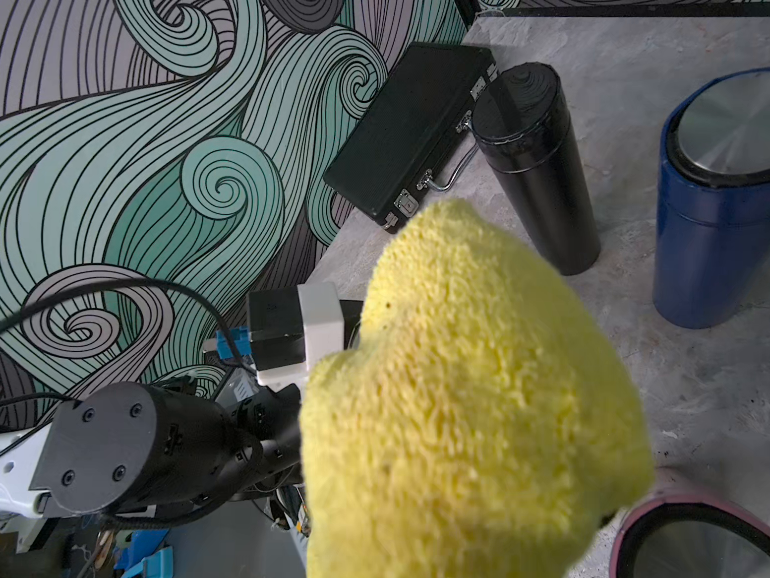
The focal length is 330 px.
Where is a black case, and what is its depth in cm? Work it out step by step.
Pixel: (404, 139)
Endpoints: (359, 208), (467, 46)
Apparent span = √((467 − 359)² + (208 − 46)²) = 195 px
True span ≈ 29.7 cm
Depth = focal length × true span ÷ apparent span = 330 × 29.7 ÷ 195 = 50.3 cm
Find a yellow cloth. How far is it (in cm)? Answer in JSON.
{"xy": [474, 430], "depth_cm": 4.9}
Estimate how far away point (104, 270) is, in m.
0.52
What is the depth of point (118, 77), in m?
0.43
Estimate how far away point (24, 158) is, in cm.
41.3
